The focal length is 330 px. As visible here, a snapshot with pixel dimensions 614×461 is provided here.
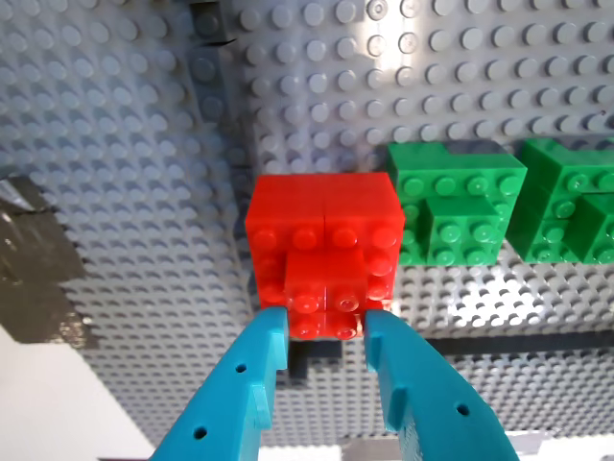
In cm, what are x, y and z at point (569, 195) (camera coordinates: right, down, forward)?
(6.4, -0.9, 8.3)

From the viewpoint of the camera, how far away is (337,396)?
6.88 inches

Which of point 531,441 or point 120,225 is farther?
point 531,441

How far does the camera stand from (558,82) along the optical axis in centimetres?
8.5

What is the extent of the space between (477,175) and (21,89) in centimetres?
12.1

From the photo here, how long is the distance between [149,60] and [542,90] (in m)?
0.100

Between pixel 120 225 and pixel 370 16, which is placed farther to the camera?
pixel 120 225

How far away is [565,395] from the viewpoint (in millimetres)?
171

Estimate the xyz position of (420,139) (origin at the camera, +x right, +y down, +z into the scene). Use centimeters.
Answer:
(3.1, -2.5, 9.4)

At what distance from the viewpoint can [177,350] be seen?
156mm

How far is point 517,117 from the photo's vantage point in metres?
0.090

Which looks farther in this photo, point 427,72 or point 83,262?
point 83,262

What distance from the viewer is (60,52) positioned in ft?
0.279

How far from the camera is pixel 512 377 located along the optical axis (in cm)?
16.2

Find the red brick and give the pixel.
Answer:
(321,231)

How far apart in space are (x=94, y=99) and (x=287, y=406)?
167 mm

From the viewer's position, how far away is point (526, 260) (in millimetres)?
95

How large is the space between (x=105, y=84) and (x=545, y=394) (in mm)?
228
